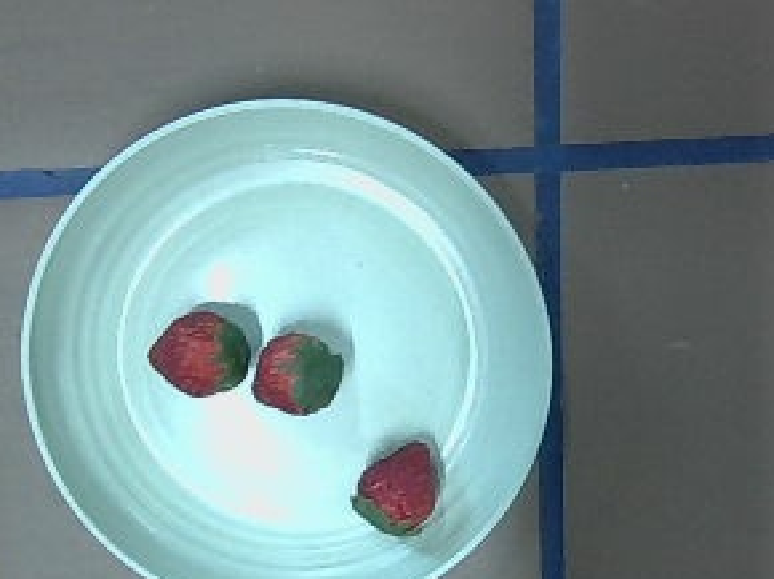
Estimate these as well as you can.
How far off is the plate at (353, 225) from the strawberries at (198, 353)? 75mm
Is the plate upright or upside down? The plate is upright.
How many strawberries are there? There are three strawberries.
How wide is the strawberries at (198, 353) where the fingers would close on it? 32mm
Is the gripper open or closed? The gripper isn't visible in this photo, so I can't tell.
